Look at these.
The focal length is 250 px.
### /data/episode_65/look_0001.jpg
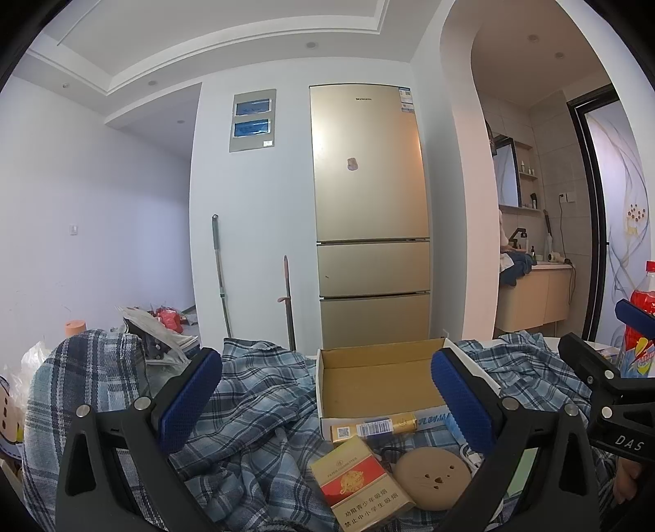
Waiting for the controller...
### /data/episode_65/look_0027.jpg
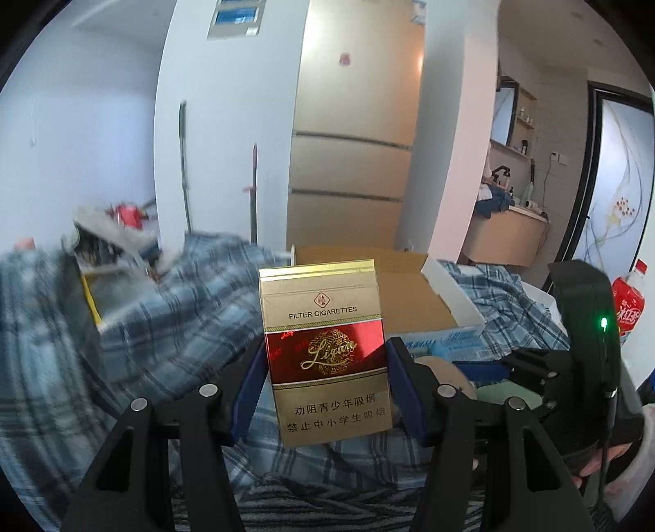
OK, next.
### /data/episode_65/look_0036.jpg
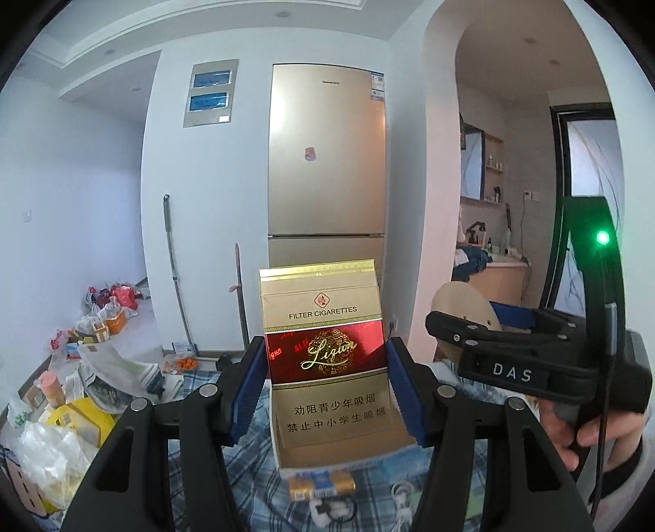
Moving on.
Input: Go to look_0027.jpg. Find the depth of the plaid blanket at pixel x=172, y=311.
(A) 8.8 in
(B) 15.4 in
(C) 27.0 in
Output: (A)
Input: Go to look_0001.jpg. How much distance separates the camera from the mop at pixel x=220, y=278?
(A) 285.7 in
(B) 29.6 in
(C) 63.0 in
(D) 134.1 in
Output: (C)
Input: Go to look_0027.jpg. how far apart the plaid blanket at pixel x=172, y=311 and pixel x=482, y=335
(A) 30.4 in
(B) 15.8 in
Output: (B)
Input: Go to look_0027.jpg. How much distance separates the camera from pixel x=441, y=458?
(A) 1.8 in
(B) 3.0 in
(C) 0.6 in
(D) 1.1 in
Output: (A)
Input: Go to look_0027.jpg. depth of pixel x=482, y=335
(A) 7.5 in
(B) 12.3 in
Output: (B)
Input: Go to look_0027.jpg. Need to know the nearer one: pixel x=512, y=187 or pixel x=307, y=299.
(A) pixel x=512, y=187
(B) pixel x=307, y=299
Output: (B)
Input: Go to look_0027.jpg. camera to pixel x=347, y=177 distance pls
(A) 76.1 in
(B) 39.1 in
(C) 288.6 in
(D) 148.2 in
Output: (B)
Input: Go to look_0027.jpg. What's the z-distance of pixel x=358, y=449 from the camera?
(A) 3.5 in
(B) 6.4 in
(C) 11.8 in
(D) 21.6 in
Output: (B)
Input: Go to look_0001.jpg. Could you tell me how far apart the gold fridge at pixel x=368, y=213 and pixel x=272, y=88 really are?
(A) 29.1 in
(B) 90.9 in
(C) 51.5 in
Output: (C)
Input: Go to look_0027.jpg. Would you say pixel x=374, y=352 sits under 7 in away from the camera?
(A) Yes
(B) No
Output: (A)
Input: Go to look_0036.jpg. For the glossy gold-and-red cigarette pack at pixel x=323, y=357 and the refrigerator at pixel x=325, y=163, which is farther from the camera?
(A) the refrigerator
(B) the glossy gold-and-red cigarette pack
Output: (A)
